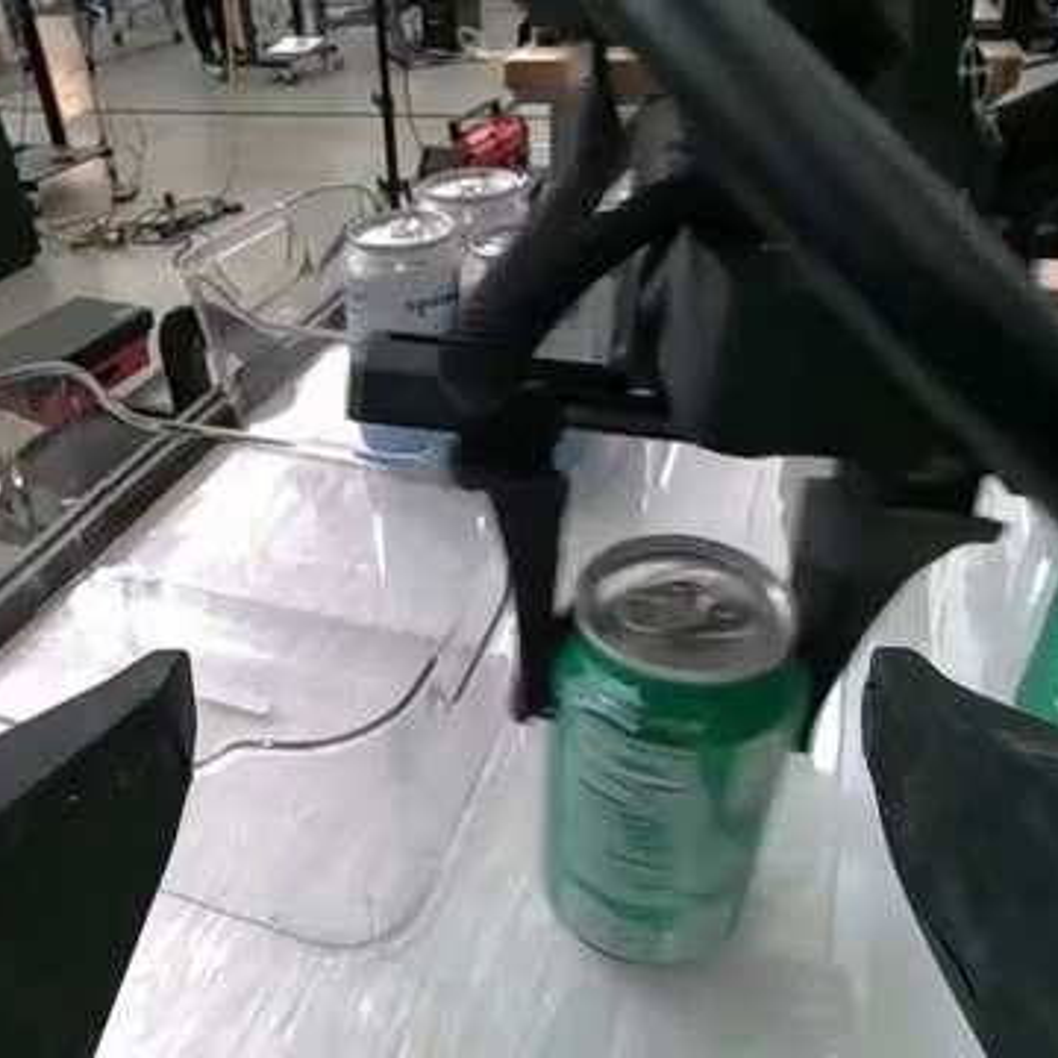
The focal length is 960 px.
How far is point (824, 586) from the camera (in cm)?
22.8
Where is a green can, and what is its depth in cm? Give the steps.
Position in the image: (683, 686)
Edge pixels: (558, 720), (776, 779)
Size in pixels = sqrt((776 - 558)^2 + (779 - 720)^2) = 226 px
True size: about 5.3 cm
Depth = focal length * true size / size in pixels = 960 * 5.3 / 226 = 22.5 cm
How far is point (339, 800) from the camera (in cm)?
34.6
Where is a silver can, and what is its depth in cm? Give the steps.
Position in the image: (401, 245)
Edge pixels: (342, 273), (456, 273)
Size in pixels = 456 - 342 = 114 px
True size: about 5.8 cm
Depth = focal length * true size / size in pixels = 960 * 5.8 / 114 = 48.8 cm
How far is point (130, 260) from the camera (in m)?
3.444
